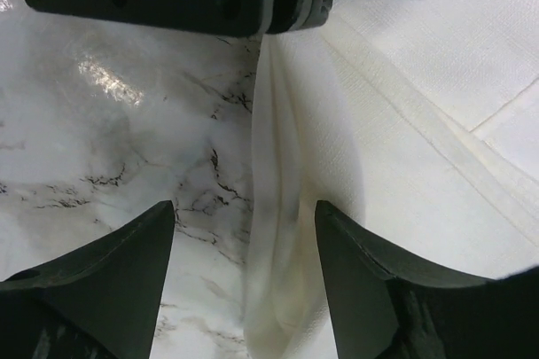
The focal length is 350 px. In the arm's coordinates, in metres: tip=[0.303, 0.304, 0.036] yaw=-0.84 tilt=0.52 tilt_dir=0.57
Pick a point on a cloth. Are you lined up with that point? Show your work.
Cloth: pixel (395, 113)
Where the gripper would land: (241, 191)
Offset right in the image ≈ 0.071 m
Offset up in the image ≈ 0.036 m
Image right, in the arm's axes = (cos(yaw), sin(yaw)) = (cos(-0.84), sin(-0.84)) = (0.667, -0.745)
Image up, in the arm's axes = (-sin(yaw), cos(yaw)) = (0.745, 0.667)
Move = offset right × image right + offset up × image up = 0.071 × (0.667, -0.745) + 0.036 × (0.745, 0.667) = (0.074, -0.029) m
Goal = tip + move = (0.303, 0.304) + (0.074, -0.029) = (0.377, 0.275) m
Length of the move = √(0.074² + (-0.029)²) = 0.079 m
Lined up (within 0.02 m)? 0.079 ≥ 0.02, so no
